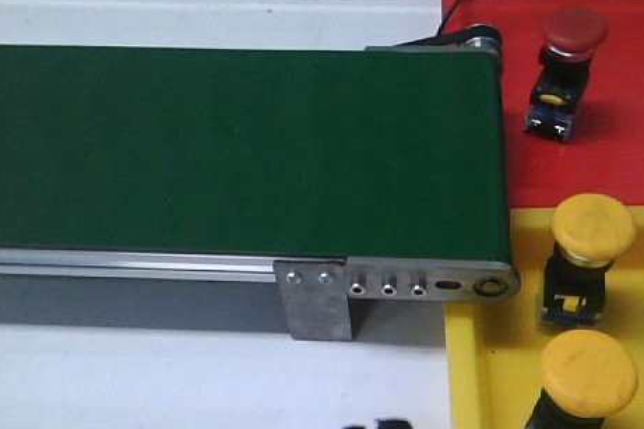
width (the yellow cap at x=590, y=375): 4 centimeters
